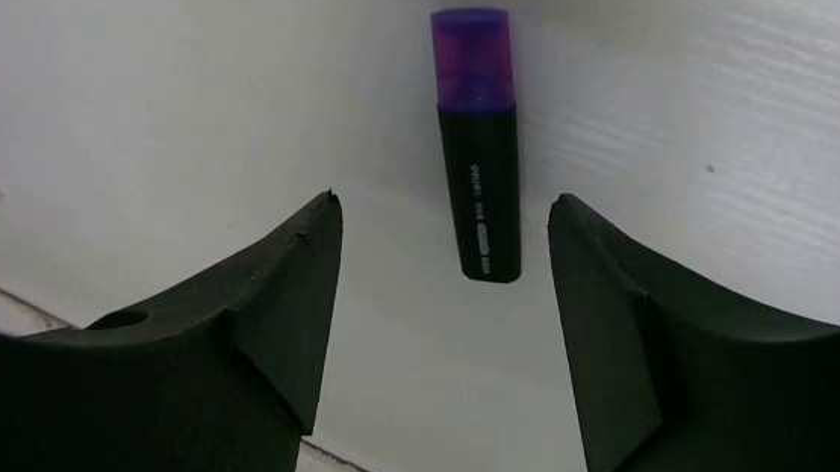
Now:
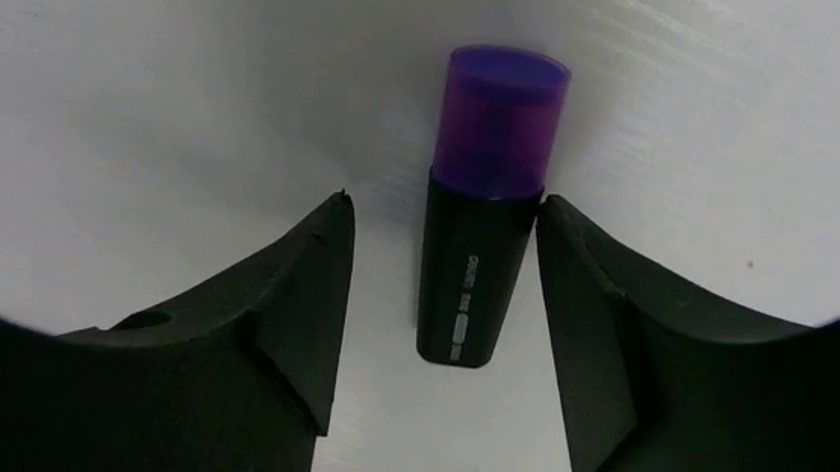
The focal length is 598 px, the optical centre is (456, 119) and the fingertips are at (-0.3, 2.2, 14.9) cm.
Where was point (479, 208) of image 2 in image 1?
[474, 123]
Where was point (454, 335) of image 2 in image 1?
[480, 246]
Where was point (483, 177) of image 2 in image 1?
[472, 98]
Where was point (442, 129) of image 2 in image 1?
[437, 67]
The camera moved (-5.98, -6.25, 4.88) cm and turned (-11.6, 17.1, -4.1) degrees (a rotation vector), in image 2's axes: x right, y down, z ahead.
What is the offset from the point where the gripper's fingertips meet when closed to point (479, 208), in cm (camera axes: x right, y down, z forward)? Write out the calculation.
Same point in image 1: (474, 123)
Lens distortion: small
Without the rotation = (474, 123) rotated by (11.6, -17.1, 4.1) degrees = (294, -8)
Parallax in y = -8 - 208 = -216 px
Pixels from centre = -8 - 119 = -127 px
Depth = (focal length * move down - pixels from centre * move ahead) / parallax = (598 * (-6.25) - (-127) * 4.88) / (-216) = (-3737.5 - (-619.76)) / (-216) = -3117.74 / (-216) = 14.4 cm
Right of the camera = (x - centre x) * depth / focal length = (479 - 456) * 14.4 / 598 = 0.6 cm
Down from the camera = (y - centre y) * depth / focal length = (208 - 119) * 14.4 / 598 = 2.1 cm
Offset = (right, down, depth) - fingertips = (0.6, 2.1, 14.4) - (-0.3, 2.2, 14.9) = (0.9, -0.1, -0.5) cm
Between the fingers? yes
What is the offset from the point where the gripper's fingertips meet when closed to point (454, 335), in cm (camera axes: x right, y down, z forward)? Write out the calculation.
Same point in image 1: (480, 246)
Lens distortion: small
Without the rotation = (480, 246) rotated by (11.6, -17.1, 4.1) degrees = (294, 119)
Parallax in y = 119 - 335 = -216 px
Pixels from centre = 119 - 119 = 0 px
Depth = (focal length * move down - pixels from centre * move ahead) / parallax = (598 * (-6.25) - 0 * 4.88) / (-216) = (-3737.5 - 0) / (-216) = -3737.5 / (-216) = 17.3 cm
Right of the camera = (x - centre x) * depth / focal length = (454 - 456) * 17.3 / 598 = -0.1 cm
Down from the camera = (y - centre y) * depth / focal length = (335 - 119) * 17.3 / 598 = 6.2 cm
Offset = (right, down, depth) - fingertips = (-0.1, 6.2, 17.3) - (-0.3, 2.2, 14.9) = (0.2, 4.0, 2.4) cm
Between the fingers? no
